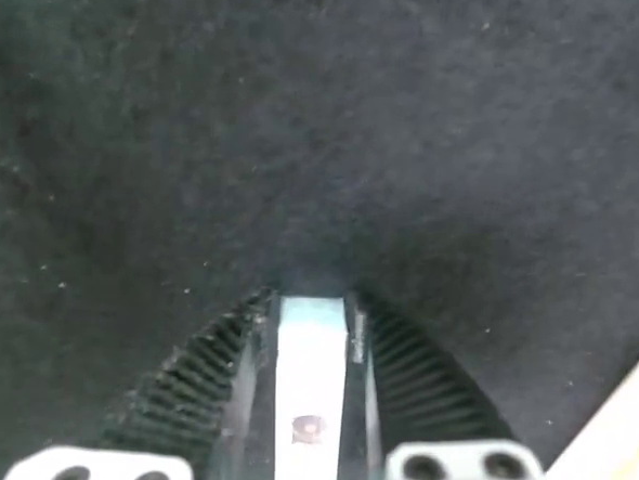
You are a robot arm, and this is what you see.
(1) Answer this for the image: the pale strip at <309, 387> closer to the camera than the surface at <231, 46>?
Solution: no
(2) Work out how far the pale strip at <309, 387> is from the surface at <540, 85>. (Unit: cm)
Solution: 8.6
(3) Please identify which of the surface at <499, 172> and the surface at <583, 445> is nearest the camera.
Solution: surface at <499, 172>
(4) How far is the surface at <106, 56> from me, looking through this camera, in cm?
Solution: 9.6
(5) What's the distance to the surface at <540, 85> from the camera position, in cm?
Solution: 9.3
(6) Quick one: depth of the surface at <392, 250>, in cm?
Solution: 11.2
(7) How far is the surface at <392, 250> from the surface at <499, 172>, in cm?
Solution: 2.8
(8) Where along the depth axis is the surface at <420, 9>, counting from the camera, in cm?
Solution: 8.8
